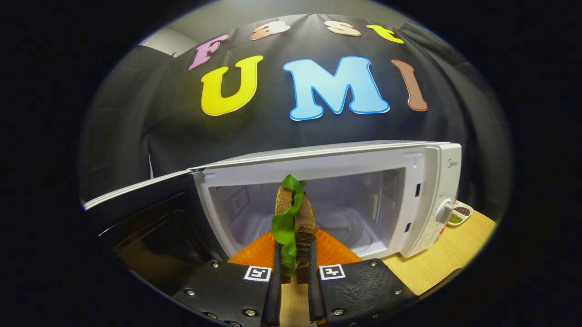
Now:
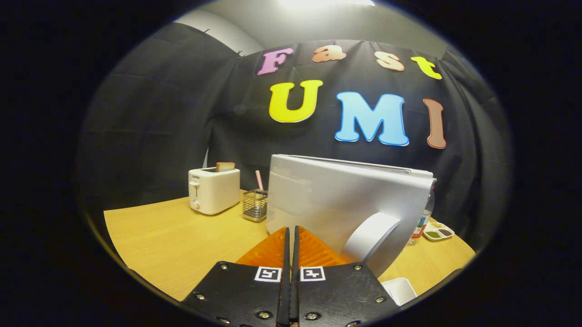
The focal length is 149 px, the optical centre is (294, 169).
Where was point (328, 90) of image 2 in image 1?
[272, 64]
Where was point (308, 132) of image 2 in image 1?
[254, 119]
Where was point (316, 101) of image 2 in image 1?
[257, 79]
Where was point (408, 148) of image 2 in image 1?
[390, 115]
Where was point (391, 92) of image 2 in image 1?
[352, 54]
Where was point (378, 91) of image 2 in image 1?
[336, 55]
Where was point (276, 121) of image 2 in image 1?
[211, 116]
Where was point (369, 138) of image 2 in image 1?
[337, 109]
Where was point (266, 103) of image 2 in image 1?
[198, 98]
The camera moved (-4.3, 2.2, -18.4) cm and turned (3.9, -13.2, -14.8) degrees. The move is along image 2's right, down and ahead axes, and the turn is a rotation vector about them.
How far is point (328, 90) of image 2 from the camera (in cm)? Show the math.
In image 1: (272, 64)
Lens distortion: too large to triangulate
Estimated depth ~ 65.5 cm
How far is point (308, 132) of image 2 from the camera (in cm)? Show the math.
In image 1: (254, 119)
Lens distortion: too large to triangulate
Estimated depth ~ 69.1 cm
